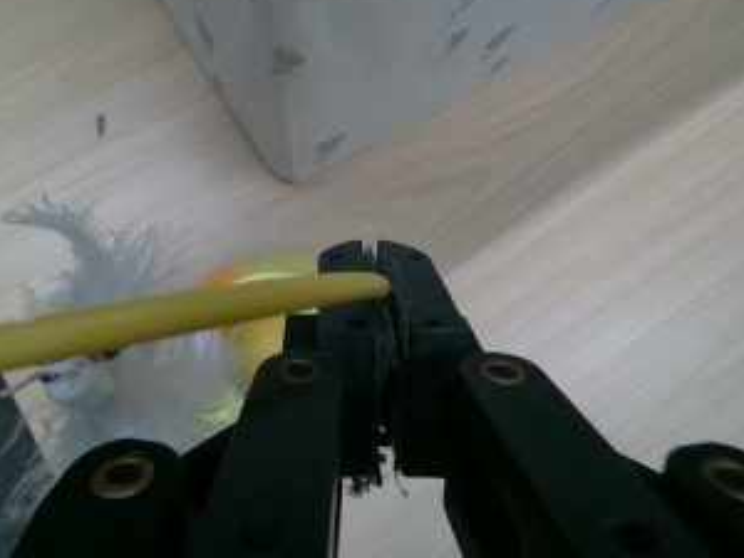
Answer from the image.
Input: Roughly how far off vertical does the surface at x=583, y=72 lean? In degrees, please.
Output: About 90 degrees
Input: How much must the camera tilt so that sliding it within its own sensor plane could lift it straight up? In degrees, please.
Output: About 76 degrees
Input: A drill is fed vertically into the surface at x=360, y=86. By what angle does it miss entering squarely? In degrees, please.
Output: About 89 degrees
